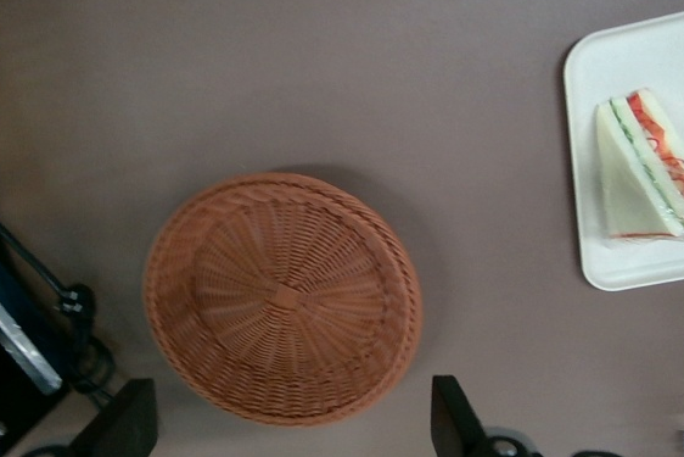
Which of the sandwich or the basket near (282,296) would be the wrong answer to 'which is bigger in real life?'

the sandwich

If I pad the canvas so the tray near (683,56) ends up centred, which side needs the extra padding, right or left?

right

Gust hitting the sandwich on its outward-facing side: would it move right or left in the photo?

left

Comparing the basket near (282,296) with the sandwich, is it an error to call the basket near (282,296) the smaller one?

yes

